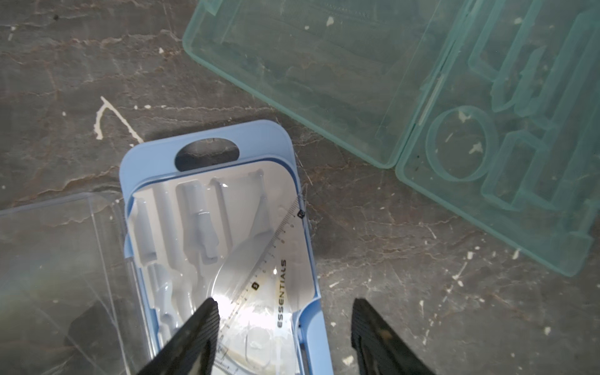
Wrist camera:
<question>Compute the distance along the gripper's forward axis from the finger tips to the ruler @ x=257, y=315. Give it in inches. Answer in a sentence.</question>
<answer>Only counting the approach direction, the ruler @ x=257, y=315 is forward of the fingertip plane by 0.6 in.</answer>
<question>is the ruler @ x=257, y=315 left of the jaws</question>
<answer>Yes.</answer>
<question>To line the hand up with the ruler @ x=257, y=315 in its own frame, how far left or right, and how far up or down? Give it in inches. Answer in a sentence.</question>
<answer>To center the ruler @ x=257, y=315 on the tool axis, the gripper moves 0.8 in to the left and 1.1 in down.</answer>
